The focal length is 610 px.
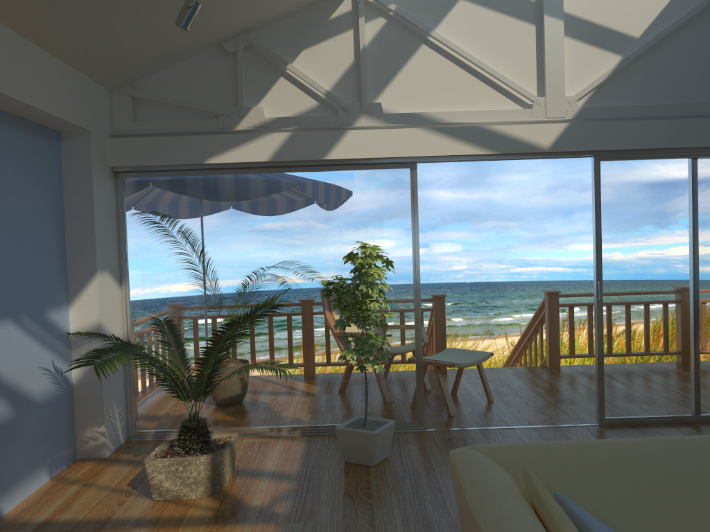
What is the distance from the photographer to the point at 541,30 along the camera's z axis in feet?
14.6

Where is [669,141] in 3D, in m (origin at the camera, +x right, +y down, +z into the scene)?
(2.24, -0.89, 4.38)

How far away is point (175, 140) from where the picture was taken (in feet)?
14.4

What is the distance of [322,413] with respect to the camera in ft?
15.0

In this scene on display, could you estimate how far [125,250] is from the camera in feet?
14.8

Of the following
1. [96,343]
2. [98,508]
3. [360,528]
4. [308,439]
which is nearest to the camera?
[360,528]

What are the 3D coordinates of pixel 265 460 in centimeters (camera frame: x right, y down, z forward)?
(-58, 127, 400)

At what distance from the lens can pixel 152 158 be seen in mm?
4383

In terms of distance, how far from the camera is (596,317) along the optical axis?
4476mm

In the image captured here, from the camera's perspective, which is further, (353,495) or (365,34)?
(365,34)

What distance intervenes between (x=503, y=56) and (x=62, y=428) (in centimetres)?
395

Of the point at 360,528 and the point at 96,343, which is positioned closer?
the point at 360,528

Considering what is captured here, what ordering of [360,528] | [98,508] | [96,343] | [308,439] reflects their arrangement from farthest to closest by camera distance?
[308,439] > [96,343] > [98,508] > [360,528]

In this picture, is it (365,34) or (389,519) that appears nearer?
(389,519)

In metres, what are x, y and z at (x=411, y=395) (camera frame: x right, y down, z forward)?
(0.42, 0.97, 4.57)

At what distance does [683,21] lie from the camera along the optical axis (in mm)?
4386

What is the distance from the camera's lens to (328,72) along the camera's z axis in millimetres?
4460

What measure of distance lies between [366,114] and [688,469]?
10.2 ft

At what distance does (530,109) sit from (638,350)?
6.32 ft

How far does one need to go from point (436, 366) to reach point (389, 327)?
0.66 metres

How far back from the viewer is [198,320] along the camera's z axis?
4.55 m

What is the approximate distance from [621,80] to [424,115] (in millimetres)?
1457

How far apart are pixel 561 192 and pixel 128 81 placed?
824 cm
